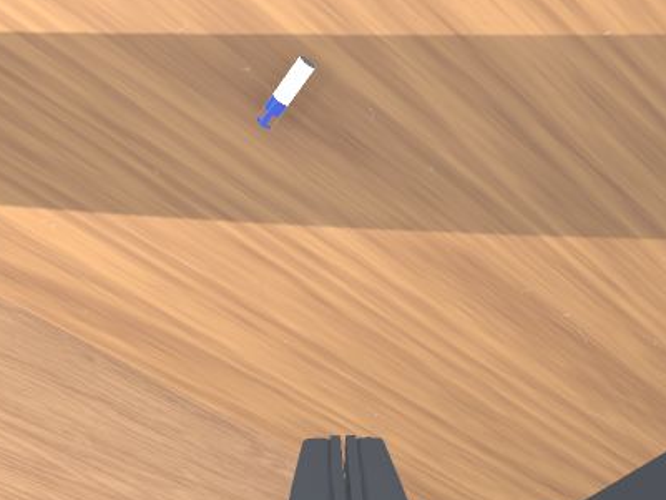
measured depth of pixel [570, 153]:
42.8 centimeters.
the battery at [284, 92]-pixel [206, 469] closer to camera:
The battery at [284, 92].
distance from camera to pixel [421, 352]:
51.3 centimeters.
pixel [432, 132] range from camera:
41.5 centimeters.
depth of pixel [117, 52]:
37.8 centimeters.
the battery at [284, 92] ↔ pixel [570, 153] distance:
17.9 centimeters.
